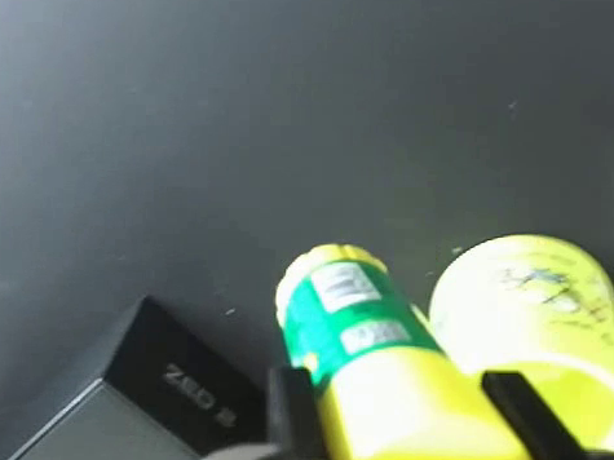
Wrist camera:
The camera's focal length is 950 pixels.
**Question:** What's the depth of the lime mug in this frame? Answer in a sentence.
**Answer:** The lime mug sits about 39.5 cm away.

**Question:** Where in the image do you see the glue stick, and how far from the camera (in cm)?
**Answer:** <415, 438>, 14.0 cm

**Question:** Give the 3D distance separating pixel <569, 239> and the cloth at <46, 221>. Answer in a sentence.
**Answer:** I'd need a view that shows the cloth, and this one doesn't.

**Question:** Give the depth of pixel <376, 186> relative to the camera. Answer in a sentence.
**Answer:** The camera is 44.8 cm from pixel <376, 186>.

